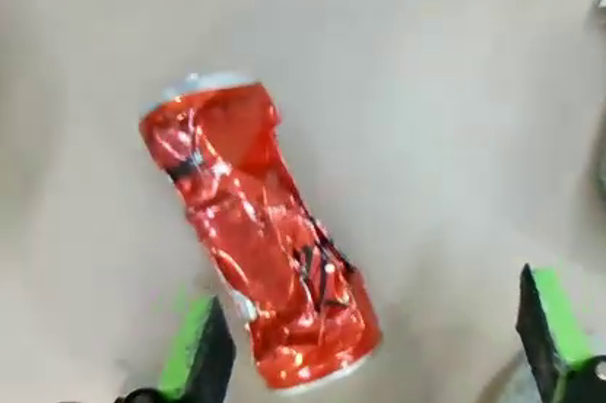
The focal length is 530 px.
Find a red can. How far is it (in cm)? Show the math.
Pixel: (265, 237)
Edges: (188, 78), (335, 376)
Span in the image = √((335 - 188)² + (376 - 78)²) = 332 px
True span ≈ 12.4 cm
Depth = focal length × true span / span in the image = 530 × 12.4 / 332 = 19.8 cm
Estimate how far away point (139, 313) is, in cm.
22.8
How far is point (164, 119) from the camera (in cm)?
18.8
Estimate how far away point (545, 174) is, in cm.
24.4
